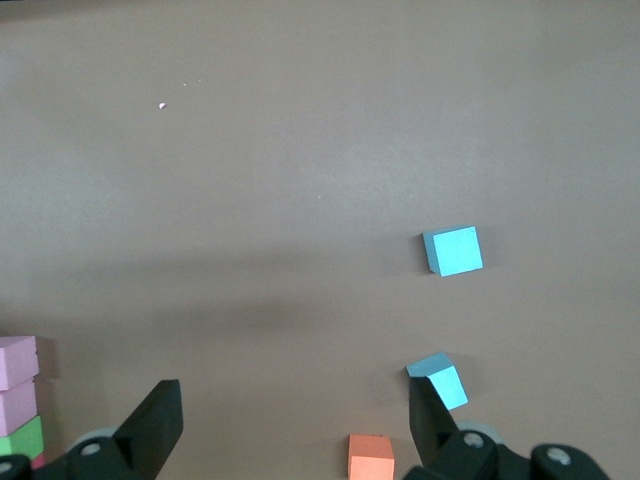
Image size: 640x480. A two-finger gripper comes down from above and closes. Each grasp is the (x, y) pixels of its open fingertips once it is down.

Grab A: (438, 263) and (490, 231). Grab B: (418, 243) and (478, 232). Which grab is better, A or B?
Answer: B

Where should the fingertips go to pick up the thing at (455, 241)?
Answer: [[438, 222], [454, 278]]

